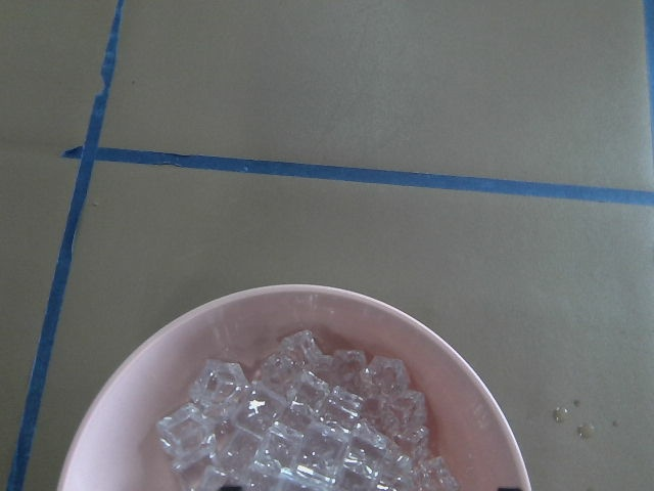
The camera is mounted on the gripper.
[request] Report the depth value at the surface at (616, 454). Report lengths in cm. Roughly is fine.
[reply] 29
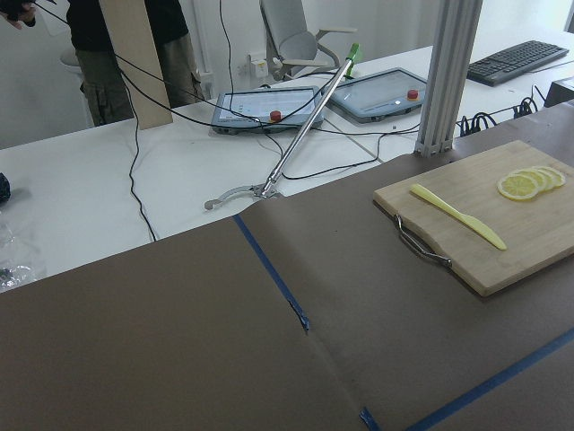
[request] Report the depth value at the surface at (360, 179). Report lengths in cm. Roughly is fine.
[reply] 73
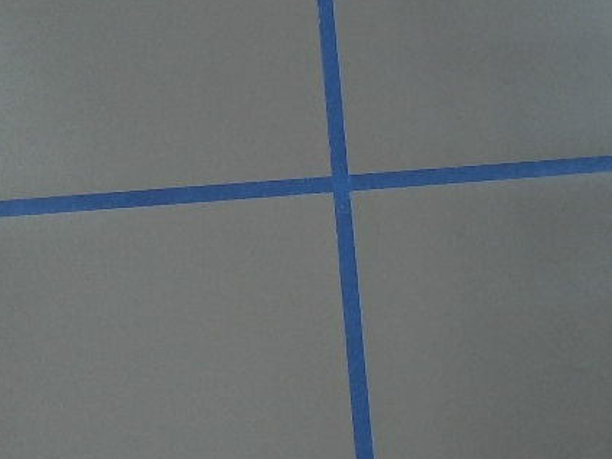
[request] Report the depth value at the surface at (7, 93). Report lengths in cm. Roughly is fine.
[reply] 41
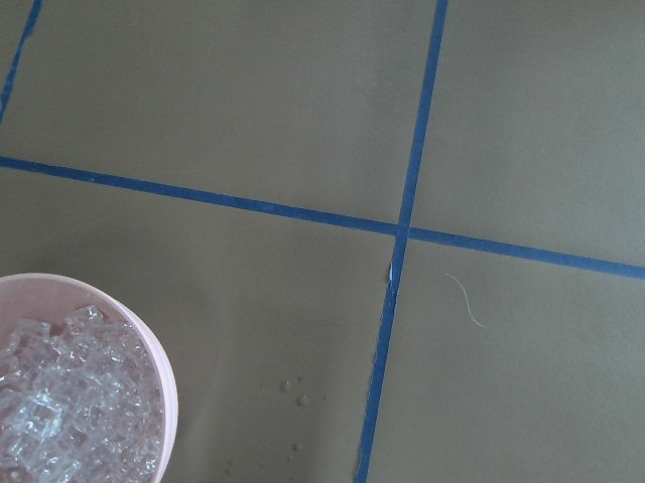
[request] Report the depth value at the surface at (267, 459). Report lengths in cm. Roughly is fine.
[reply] 38
